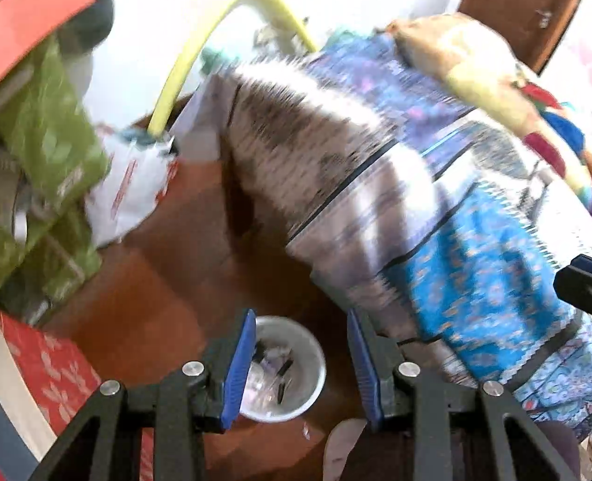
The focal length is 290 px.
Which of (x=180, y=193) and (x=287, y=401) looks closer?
(x=287, y=401)

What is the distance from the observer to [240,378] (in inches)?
3.25

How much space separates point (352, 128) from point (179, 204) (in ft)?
2.140

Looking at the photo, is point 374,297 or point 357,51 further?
point 357,51

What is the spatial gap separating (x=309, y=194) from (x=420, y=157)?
0.145 meters

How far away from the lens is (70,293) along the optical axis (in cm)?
59.3

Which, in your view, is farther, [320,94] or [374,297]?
[374,297]

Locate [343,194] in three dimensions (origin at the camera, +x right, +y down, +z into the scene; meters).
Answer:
(0.053, -0.051, 0.314)

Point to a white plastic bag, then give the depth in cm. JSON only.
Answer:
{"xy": [128, 189], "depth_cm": 65.6}

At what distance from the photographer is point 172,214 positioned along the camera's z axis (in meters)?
0.784

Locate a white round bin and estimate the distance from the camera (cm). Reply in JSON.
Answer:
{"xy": [297, 336], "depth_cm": 50.4}

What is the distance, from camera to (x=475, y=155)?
37.4 centimetres

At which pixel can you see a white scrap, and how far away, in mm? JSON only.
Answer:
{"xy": [340, 456], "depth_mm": 473}

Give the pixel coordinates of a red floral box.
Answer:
(49, 371)

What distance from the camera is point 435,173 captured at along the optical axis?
31.6 cm

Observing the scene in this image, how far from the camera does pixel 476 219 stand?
30.7 centimetres

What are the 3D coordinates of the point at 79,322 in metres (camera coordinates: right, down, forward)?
(-0.583, 0.216, 0.584)

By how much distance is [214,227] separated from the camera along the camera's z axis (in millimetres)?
785

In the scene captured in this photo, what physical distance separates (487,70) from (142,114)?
107.5 centimetres

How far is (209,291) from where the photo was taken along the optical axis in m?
0.694

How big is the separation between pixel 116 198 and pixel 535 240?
2.919 feet
